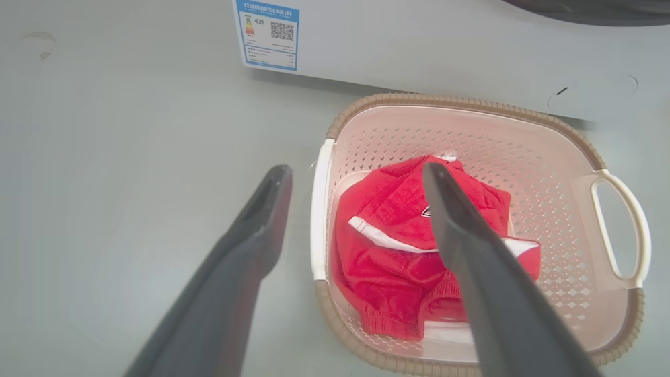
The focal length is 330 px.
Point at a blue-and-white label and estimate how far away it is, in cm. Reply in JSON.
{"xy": [269, 21], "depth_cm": 37.0}
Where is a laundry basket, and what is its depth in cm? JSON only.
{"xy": [516, 147], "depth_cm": 40.3}
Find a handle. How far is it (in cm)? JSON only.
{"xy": [634, 280], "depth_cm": 29.4}
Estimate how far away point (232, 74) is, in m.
0.468
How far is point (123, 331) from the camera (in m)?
0.317
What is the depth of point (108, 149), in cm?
38.7
